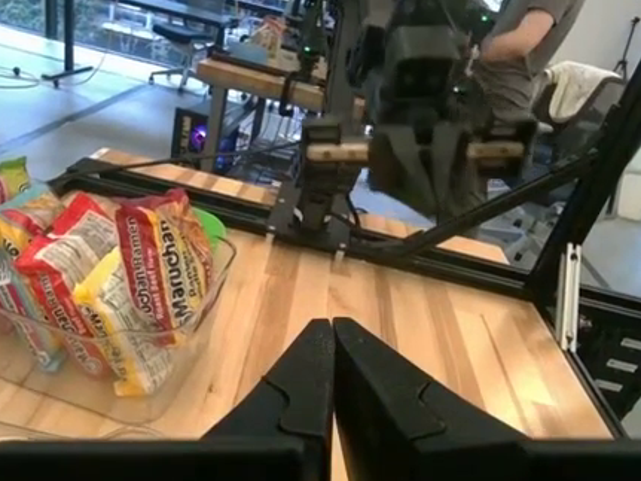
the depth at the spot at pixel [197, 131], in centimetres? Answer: The depth is 250.9 centimetres.
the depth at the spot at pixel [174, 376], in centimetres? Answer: The depth is 43.5 centimetres.
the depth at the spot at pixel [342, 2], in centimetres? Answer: The depth is 63.5 centimetres.
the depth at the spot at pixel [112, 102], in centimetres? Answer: The depth is 384.3 centimetres.
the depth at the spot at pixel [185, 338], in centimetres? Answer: The depth is 38.9 centimetres.
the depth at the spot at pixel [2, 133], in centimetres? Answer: The depth is 286.4 centimetres.
